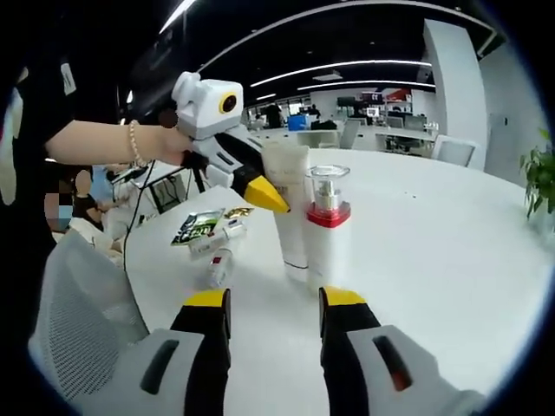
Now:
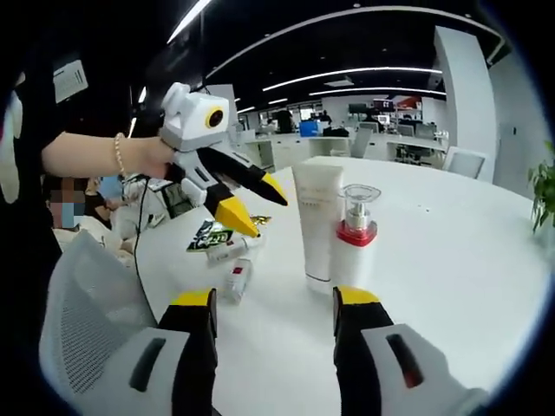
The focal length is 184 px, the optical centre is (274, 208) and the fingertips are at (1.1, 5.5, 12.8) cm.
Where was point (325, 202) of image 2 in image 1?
[294, 184]
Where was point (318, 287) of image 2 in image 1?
[296, 275]
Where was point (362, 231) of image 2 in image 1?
[332, 211]
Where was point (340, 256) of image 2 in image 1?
[312, 240]
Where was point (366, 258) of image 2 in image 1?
[338, 240]
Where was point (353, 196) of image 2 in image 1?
[320, 175]
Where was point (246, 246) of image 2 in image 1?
[227, 237]
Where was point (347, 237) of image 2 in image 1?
[317, 219]
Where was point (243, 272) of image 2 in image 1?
[221, 261]
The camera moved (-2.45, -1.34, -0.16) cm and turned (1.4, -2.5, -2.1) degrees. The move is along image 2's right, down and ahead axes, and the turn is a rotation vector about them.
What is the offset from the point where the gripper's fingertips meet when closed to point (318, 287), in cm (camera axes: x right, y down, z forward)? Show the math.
Match in image 1: (296, 275)
Lens distortion: too large to triangulate
Depth ≈ 24.9 cm
Right of the camera ≈ 6.5 cm
Down from the camera ≈ 11.6 cm
Offset = (right, down, depth) − fingertips = (6.5, 11.6, 24.9) − (1.1, 5.5, 12.8) = (5.4, 6.1, 12.1) cm
Between the fingers? no
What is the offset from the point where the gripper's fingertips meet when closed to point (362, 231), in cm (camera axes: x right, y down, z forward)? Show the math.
Match in image 1: (332, 211)
Lens distortion: too large to triangulate
Depth ≈ 16.2 cm
Right of the camera ≈ 8.4 cm
Down from the camera ≈ 2.2 cm
Offset = (right, down, depth) − fingertips = (8.4, 2.2, 16.2) − (1.1, 5.5, 12.8) = (7.3, -3.3, 3.4) cm
Between the fingers? no
